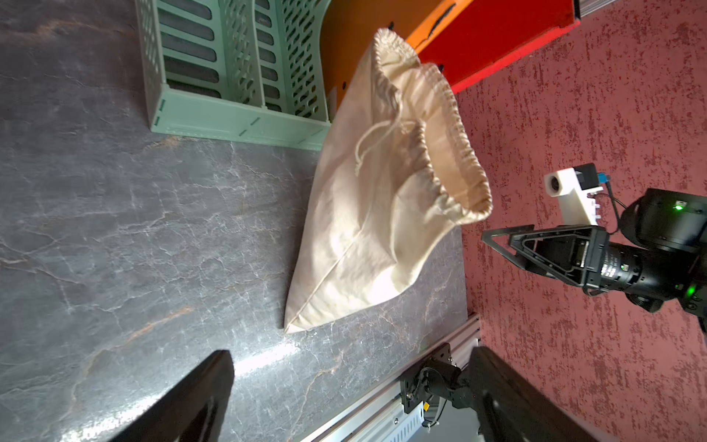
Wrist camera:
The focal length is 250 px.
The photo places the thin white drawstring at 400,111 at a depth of 14.4 cm.
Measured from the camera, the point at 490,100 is 74.7 cm away.
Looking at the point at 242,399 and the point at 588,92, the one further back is the point at 588,92.
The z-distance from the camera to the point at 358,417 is 41.3 cm.
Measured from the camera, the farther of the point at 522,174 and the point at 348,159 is the point at 522,174.
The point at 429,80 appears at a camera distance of 18.5 cm.
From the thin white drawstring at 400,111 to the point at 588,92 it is 73.6 cm.
